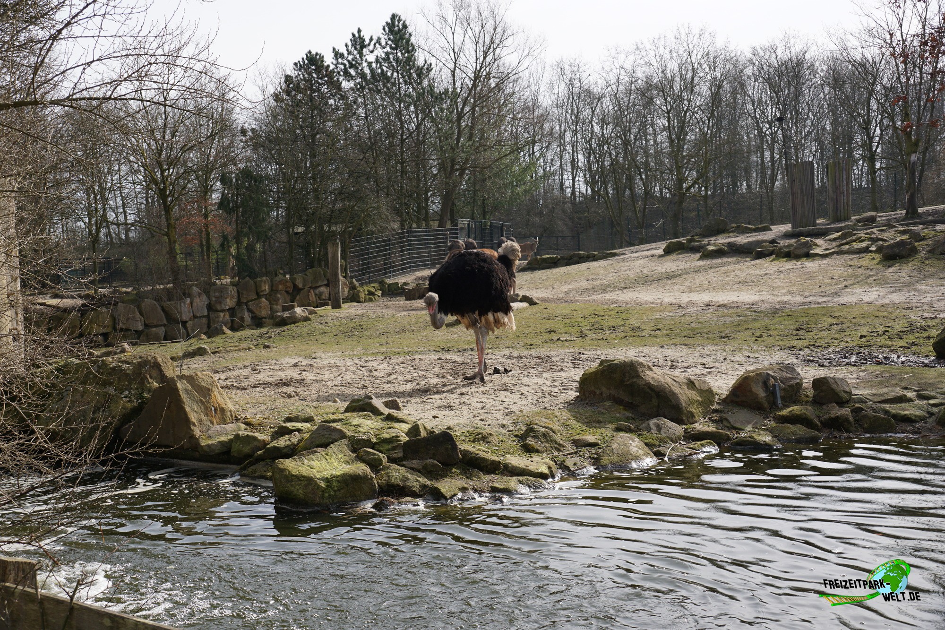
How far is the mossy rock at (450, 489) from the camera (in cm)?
650.8
